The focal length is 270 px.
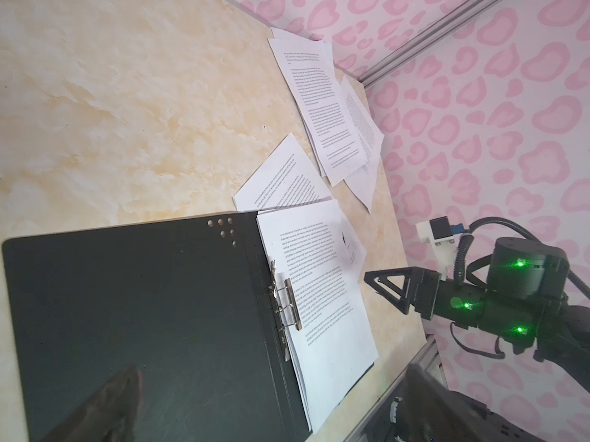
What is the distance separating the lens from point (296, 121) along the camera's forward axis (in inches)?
20.98

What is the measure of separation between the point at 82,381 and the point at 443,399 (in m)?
0.27

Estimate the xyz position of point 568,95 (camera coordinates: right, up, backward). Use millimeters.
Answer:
(556, 241, -616)

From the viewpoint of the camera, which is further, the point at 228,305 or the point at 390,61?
the point at 390,61

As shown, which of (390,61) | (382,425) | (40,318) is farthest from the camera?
(390,61)

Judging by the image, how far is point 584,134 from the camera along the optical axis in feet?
1.99

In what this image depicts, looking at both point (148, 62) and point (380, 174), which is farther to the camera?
point (380, 174)

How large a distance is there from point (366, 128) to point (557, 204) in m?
0.44

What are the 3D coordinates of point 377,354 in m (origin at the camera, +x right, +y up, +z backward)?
(0.160, -0.247, -0.551)

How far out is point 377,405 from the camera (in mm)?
511

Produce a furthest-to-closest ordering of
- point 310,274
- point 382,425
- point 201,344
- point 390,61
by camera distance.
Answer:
point 390,61
point 382,425
point 310,274
point 201,344

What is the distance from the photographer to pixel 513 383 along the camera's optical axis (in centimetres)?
70.0

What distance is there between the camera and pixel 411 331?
2.281ft

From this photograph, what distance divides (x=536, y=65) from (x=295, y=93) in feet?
1.74

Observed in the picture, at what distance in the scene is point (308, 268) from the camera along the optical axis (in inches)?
18.10

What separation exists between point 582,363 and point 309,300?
1.031 feet

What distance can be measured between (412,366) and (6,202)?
29.9cm

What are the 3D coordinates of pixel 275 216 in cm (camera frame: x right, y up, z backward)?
(-3.3, 0.7, -42.5)

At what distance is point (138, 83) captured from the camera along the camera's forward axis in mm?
307

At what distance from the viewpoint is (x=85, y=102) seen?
26.0 cm

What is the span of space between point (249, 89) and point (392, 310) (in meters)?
0.54

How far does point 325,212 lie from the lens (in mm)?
532

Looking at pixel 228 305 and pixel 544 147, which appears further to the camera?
pixel 544 147
